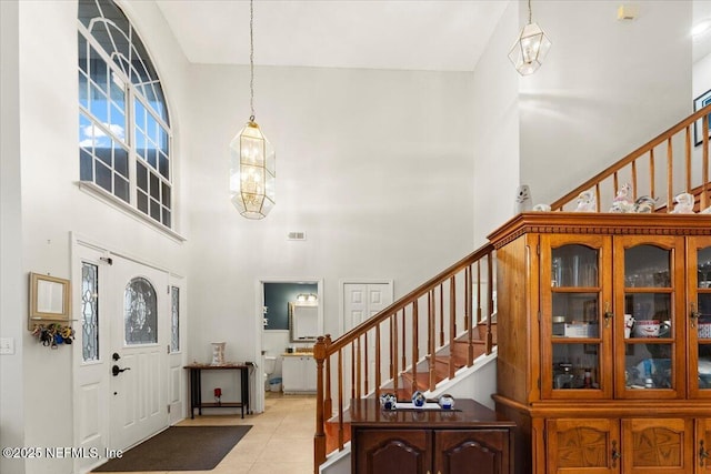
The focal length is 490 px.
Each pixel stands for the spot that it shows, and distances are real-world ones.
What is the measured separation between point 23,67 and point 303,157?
410 cm

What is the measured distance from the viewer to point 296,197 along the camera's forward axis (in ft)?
23.7

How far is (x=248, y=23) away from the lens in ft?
20.8

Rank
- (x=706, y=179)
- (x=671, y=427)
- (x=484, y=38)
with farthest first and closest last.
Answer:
(x=484, y=38)
(x=706, y=179)
(x=671, y=427)

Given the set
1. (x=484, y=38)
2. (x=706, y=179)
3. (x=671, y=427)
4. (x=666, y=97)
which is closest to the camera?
(x=671, y=427)

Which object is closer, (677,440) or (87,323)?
(677,440)

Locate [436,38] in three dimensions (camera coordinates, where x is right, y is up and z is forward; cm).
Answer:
(109, 268, 664)

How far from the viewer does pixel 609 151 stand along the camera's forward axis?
5.34m

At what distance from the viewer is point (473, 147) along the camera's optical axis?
7.29m

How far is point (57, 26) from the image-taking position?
3984 millimetres

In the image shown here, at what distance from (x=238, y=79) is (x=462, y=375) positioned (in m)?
5.65

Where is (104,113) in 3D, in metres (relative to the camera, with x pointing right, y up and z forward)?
(-2.52, 1.24, 4.96)

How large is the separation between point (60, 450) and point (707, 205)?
17.6 feet

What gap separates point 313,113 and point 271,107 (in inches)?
24.9

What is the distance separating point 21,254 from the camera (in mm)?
3402

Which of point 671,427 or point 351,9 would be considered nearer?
point 671,427

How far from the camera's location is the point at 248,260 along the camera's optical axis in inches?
282

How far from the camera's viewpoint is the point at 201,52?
7059mm

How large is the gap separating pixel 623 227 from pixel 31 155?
407 centimetres

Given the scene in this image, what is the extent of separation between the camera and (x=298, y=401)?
320 inches

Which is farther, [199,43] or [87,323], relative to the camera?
[199,43]

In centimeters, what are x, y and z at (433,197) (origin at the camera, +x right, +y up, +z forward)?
(116, 59, 728)

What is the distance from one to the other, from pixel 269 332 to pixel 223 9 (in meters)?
5.95
